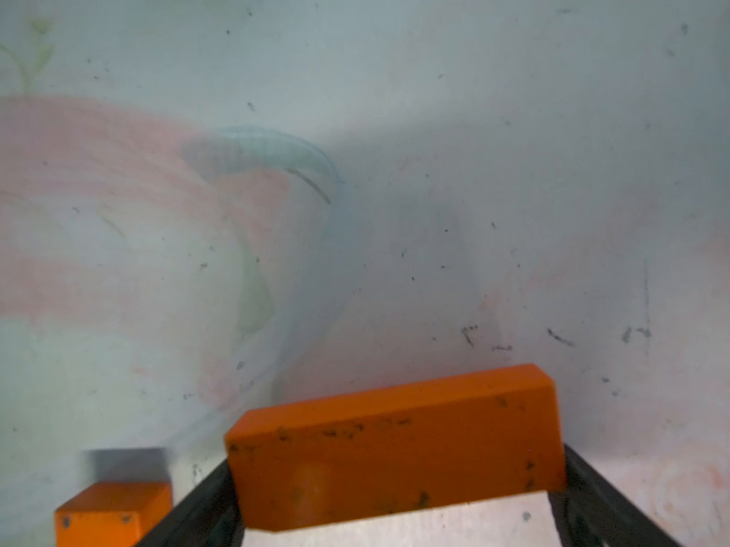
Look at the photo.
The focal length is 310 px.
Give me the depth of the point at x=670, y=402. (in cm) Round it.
The camera is 10 cm from the point at x=670, y=402.
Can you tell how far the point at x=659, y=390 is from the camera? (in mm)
96 mm or so.
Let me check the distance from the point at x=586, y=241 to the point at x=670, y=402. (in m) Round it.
~0.06 m
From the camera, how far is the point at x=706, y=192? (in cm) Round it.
It's 10 cm away.
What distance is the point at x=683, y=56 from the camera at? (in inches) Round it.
4 in or so.
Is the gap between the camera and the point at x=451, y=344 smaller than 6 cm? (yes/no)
No
